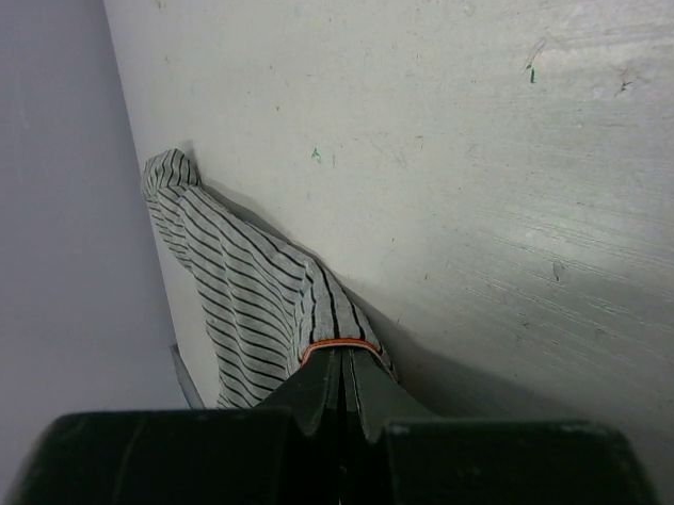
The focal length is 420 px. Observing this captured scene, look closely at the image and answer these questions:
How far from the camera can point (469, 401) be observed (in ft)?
0.358

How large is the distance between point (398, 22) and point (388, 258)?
62 mm

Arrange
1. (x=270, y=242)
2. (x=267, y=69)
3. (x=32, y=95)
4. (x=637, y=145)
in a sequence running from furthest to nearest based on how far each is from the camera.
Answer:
(x=32, y=95), (x=270, y=242), (x=267, y=69), (x=637, y=145)

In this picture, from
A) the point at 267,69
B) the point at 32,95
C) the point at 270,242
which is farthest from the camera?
the point at 32,95

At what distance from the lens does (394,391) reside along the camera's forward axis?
0.088m

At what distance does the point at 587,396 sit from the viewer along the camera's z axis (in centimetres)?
7.9

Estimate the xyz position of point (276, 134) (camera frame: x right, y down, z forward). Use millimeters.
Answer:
(-24, -48, 172)

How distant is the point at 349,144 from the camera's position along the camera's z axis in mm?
128

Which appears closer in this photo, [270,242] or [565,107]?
[565,107]

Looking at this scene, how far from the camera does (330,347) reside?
0.120 meters

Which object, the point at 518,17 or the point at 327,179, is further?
the point at 327,179

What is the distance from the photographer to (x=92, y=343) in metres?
0.660

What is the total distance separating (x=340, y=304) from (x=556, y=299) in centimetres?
7.5

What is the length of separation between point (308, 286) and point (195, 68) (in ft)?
0.542

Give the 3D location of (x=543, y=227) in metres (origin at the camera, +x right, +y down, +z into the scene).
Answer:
(0.039, -0.005, 0.079)

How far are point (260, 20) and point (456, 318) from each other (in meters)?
0.131

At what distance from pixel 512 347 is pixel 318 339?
0.058m

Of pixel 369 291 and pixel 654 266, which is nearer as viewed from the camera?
pixel 654 266

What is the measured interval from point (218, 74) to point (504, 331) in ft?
0.624

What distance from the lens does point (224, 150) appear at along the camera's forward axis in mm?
235

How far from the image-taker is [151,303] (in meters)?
0.687

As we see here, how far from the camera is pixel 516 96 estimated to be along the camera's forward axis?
77 millimetres

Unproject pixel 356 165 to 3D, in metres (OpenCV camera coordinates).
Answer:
(0.006, -0.026, 0.128)
